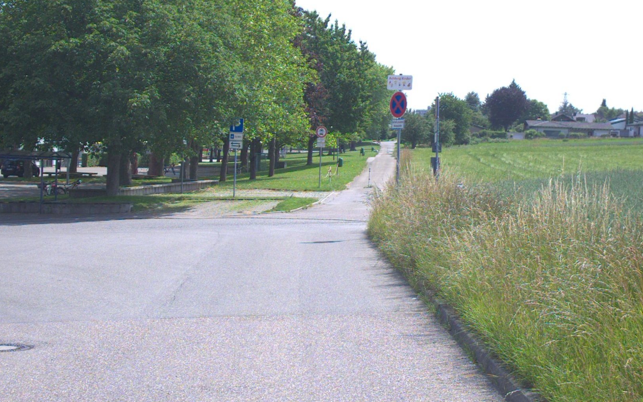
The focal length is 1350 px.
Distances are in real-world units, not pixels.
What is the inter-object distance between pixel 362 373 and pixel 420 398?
1.36 meters

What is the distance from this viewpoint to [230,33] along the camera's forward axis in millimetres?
53124

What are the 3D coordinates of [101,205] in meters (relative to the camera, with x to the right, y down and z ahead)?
(-8.52, 0.18, 52.22)

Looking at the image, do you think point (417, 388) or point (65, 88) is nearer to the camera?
point (417, 388)

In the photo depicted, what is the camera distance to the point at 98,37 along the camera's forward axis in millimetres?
49540

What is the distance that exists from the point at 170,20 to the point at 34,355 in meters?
39.6

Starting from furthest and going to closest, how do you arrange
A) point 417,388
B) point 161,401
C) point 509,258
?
point 509,258, point 417,388, point 161,401

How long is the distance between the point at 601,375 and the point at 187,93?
45613 mm

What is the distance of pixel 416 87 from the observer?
30112 mm

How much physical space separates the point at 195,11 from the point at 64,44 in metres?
5.95

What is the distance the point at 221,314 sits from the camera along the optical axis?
15408mm

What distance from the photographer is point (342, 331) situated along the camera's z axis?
13.5m

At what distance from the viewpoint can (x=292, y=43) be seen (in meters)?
73.9

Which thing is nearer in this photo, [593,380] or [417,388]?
[593,380]

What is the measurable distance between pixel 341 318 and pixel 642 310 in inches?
294

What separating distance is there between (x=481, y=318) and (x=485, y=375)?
152cm

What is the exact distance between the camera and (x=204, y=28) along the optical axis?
50450 mm

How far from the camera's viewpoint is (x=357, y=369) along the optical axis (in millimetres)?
10949

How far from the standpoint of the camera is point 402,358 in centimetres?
1165

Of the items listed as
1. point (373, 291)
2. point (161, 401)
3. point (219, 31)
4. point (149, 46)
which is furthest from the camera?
point (219, 31)

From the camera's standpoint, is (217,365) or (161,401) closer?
(161,401)

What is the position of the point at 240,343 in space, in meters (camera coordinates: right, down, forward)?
(-0.76, 1.33, 12.71)

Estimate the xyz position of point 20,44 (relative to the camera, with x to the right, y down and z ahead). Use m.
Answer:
(-11.65, -6.02, 52.24)
